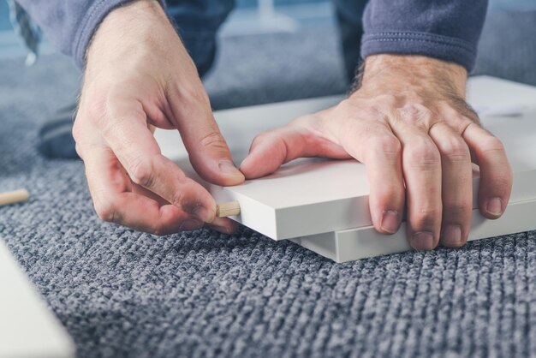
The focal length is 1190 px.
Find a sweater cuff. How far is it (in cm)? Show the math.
Location: (420, 46)
Endpoints: (361, 39), (475, 52)
Size in pixels = √((475 − 361)² + (52 − 39)²) = 115 px
True size ≈ 7.8 cm
Distance = focal length × true size ÷ size in pixels = 1190 × 7.8 ÷ 115 = 80.7 cm
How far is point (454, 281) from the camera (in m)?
0.650
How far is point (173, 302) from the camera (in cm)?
64.3
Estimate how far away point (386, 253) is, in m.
0.690
